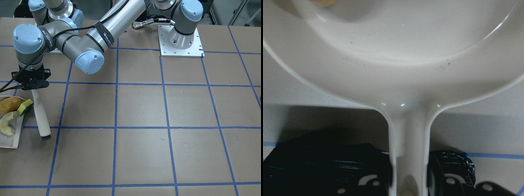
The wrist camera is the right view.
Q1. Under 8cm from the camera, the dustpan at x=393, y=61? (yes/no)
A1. No.

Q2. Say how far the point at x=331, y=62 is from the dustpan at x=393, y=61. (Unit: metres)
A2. 0.057m.

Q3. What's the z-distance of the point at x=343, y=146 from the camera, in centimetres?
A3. 28.1cm.

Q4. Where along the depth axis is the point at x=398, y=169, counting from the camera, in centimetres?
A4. 14.3cm.

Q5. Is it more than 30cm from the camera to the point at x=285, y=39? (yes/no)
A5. No.

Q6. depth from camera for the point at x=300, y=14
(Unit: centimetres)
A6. 16.0cm.

